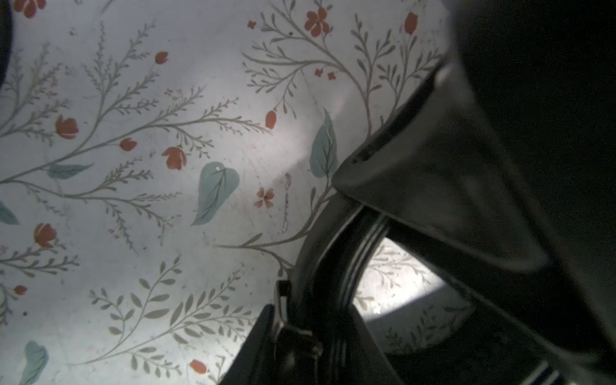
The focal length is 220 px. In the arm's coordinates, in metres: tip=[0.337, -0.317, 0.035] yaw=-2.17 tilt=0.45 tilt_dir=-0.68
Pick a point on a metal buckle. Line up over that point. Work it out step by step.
Metal buckle: at (289, 333)
Where the gripper would land: (308, 315)
Error right in the picture: about -0.007 m
Error up in the picture: about 0.004 m
Picture right, in the arm's axes = (cos(yaw), sin(yaw)) = (cos(-2.17), sin(-2.17)) = (-0.564, -0.826)
Picture up, in the arm's axes = (-sin(yaw), cos(yaw)) = (0.826, -0.564)
Move = error right * picture right + error up * picture up = -0.007 * (-0.564, -0.826) + 0.004 * (0.826, -0.564) = (0.007, 0.004) m
Goal = tip + move = (0.337, -0.317) + (0.007, 0.004) = (0.344, -0.313) m
Distance to move = sqrt(0.007^2 + 0.004^2) = 0.008 m
Lined up before moving (within 0.02 m)? 0.008 < 0.02, so yes
